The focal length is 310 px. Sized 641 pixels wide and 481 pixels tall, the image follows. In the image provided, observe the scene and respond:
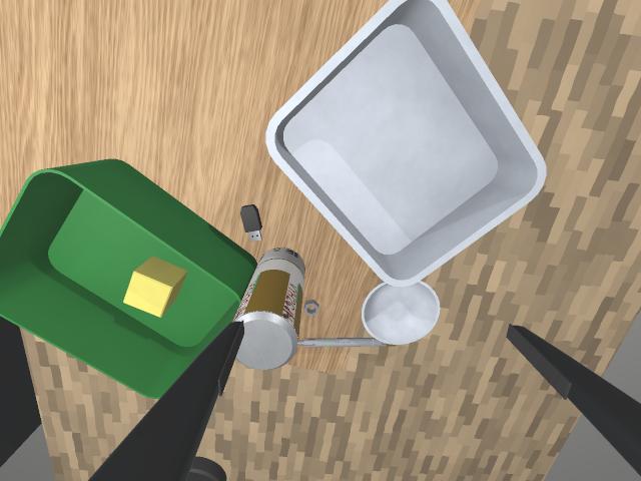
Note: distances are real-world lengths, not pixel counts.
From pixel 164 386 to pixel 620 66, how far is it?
543mm

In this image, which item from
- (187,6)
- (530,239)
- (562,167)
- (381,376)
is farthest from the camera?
(381,376)

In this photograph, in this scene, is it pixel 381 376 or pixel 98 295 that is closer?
pixel 98 295

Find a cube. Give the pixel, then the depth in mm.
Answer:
[154,286], 314 mm

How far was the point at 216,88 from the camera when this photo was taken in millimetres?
292

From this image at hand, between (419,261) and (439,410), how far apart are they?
0.853 ft

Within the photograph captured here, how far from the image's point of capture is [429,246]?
310 millimetres

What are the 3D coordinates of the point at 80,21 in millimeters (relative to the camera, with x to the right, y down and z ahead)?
(-210, -192, 273)

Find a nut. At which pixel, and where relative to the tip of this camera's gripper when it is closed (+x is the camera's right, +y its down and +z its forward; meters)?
[313,311], offset (-0.029, 0.050, 0.252)

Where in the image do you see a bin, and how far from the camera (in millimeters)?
(408, 142), 306 millimeters

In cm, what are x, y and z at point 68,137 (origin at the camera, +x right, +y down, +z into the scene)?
(-24.8, -10.1, 30.7)

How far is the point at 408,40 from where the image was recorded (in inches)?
10.87

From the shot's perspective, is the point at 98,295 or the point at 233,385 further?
the point at 233,385

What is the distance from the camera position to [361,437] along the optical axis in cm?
45.0

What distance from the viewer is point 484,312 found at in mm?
377

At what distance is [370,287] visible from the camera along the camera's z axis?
0.36 metres

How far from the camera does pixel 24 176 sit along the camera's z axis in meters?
0.32

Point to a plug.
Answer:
[251,221]

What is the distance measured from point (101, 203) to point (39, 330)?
132 mm

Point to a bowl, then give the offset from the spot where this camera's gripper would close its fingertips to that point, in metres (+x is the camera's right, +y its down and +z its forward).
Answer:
[400, 313], offset (0.074, 0.053, 0.254)

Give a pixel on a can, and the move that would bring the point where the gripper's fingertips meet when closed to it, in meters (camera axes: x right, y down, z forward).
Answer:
[272,311], offset (-0.056, 0.018, 0.109)

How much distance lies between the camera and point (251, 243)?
34.5 cm

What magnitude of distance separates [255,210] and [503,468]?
53.1 cm
